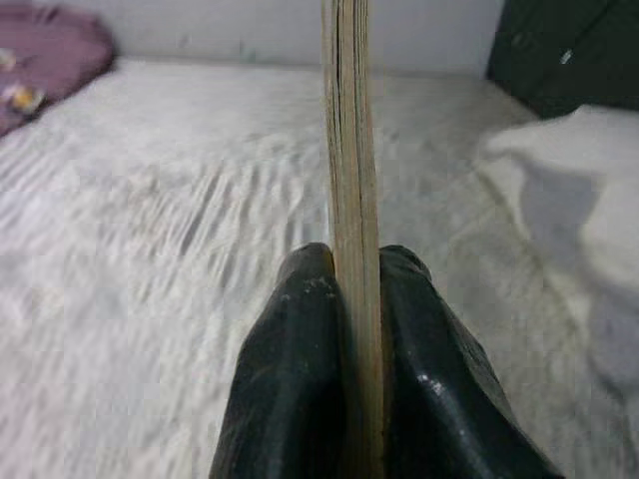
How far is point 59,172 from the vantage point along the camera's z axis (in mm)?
704

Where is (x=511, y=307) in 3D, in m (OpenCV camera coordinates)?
(0.234, 0.087, 0.503)

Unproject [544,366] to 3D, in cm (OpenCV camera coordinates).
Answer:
(23.8, 13.8, 43.4)

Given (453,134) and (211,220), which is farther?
(453,134)

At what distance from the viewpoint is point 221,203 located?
2.131 feet

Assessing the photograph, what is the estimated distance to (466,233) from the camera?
628 millimetres

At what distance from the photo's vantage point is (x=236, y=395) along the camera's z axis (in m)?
0.061

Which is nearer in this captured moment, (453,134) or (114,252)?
(114,252)

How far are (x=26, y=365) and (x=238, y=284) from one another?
223mm

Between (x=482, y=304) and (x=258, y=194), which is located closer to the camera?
(x=482, y=304)

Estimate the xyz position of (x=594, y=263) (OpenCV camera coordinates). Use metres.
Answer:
(0.302, 0.029, 0.449)

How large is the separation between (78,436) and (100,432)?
0.017 metres

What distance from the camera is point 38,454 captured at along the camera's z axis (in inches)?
13.02

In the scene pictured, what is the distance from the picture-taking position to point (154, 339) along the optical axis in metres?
0.426

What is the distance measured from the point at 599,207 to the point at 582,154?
114mm

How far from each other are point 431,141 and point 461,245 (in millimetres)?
390

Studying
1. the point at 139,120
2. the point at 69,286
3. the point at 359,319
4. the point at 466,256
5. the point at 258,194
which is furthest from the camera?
the point at 139,120

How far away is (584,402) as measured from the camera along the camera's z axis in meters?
0.401

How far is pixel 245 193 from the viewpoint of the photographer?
68.0 centimetres

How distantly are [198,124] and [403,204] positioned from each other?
51.9cm

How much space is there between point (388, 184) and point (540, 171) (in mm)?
247

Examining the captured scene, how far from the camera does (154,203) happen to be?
0.639 metres

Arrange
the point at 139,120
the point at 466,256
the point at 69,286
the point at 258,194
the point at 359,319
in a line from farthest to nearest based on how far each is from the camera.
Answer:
the point at 139,120
the point at 258,194
the point at 466,256
the point at 69,286
the point at 359,319
